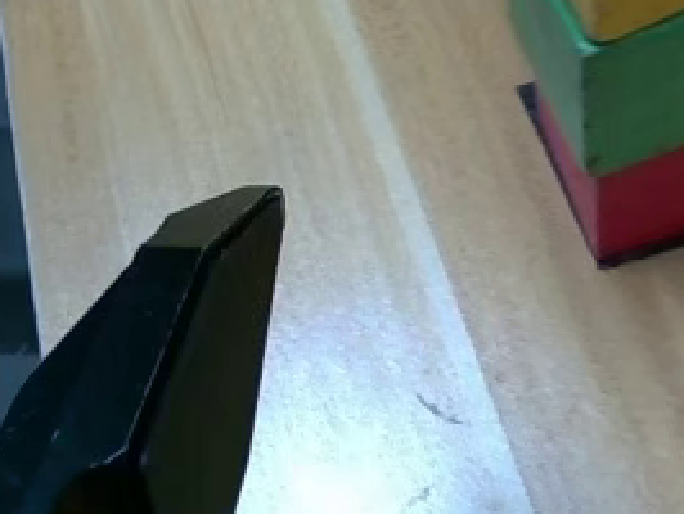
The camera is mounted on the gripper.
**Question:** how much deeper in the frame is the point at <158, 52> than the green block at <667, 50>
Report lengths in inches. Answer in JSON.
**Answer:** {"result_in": 4.5}

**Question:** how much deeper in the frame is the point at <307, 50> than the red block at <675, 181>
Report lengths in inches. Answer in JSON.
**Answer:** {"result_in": 2.7}

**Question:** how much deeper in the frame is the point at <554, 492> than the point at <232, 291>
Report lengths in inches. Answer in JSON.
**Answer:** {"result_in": 3.6}

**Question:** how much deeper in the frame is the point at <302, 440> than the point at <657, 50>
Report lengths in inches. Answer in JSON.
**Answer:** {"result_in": 2.4}

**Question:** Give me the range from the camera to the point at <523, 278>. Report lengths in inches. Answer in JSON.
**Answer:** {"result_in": 8.7}

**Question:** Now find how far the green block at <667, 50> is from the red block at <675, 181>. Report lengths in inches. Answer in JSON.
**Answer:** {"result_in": 1.7}

